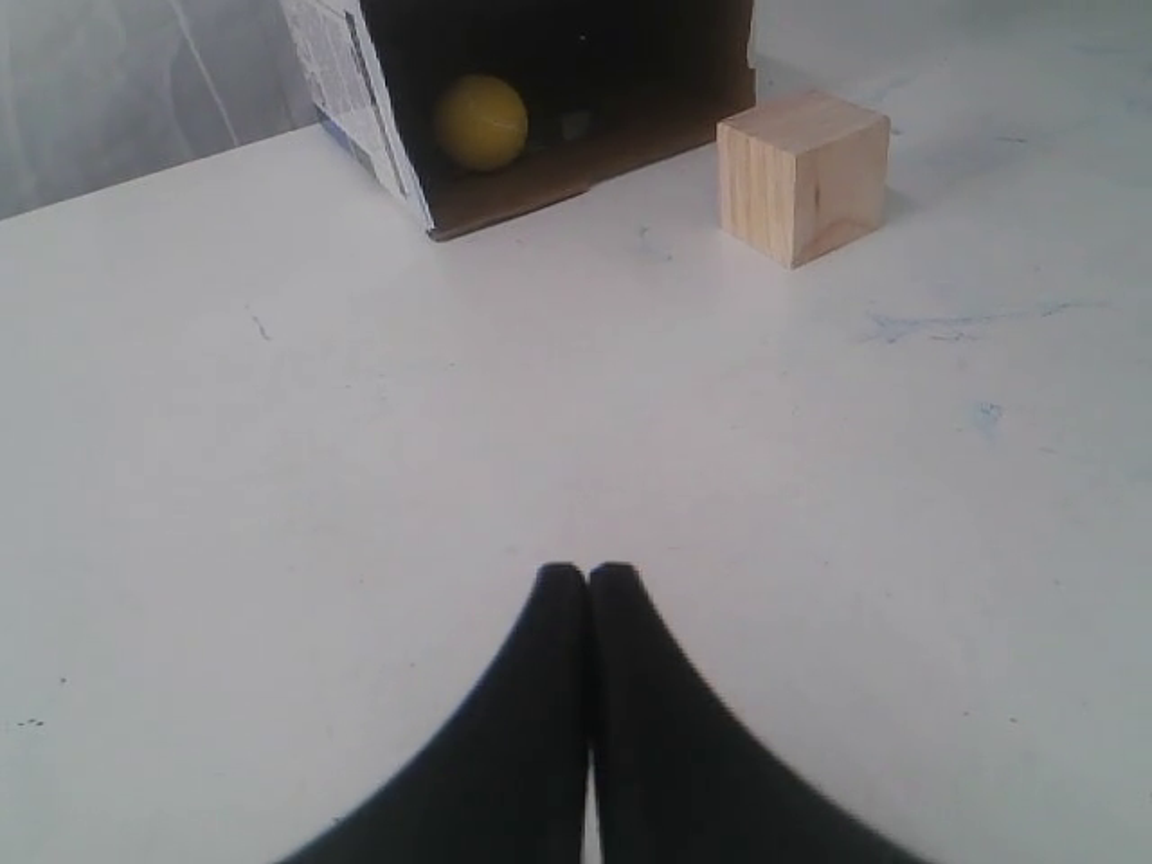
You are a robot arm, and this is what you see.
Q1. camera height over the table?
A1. 243 mm

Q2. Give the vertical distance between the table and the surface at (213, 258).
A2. 0 mm

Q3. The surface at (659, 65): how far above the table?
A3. 24 mm

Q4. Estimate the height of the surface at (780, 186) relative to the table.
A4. 43 mm

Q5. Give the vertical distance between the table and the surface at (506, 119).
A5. 47 mm

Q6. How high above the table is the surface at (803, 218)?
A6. 27 mm

